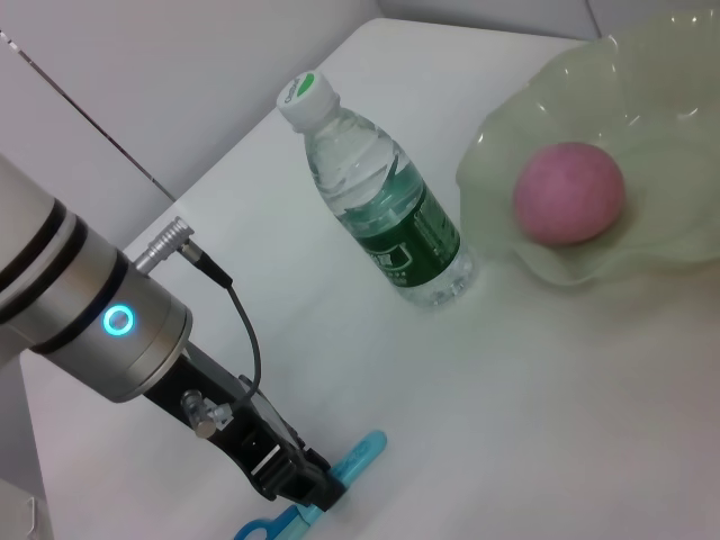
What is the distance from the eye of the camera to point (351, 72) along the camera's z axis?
2.634ft

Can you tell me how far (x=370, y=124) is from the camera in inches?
15.96

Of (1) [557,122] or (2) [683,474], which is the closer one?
(2) [683,474]

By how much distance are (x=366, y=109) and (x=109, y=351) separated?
0.460m

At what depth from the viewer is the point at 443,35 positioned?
734mm

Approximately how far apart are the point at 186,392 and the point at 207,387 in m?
0.011

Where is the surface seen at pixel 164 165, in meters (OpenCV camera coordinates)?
(-0.248, -0.130, 0.839)

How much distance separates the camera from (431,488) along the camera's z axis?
1.246 feet

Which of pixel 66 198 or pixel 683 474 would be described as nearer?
pixel 683 474

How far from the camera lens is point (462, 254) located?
0.455m

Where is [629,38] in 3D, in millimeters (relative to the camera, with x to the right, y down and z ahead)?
(176, -156, 461)

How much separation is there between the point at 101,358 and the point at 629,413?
0.261m

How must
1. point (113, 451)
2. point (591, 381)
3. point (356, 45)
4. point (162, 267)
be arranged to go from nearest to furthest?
1. point (591, 381)
2. point (113, 451)
3. point (162, 267)
4. point (356, 45)

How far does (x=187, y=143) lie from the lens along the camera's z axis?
84.3 centimetres

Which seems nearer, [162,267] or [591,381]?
[591,381]

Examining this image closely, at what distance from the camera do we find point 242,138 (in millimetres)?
875

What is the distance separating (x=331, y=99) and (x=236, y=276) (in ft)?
0.973

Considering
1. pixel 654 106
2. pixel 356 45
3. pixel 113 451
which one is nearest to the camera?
pixel 654 106

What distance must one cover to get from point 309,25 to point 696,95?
0.543m

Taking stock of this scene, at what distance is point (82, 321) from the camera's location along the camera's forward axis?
12.59 inches

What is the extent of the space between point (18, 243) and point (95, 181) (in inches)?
21.14

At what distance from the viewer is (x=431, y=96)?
0.665 metres

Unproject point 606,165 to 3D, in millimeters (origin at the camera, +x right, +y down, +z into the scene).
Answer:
(142, -63, 407)
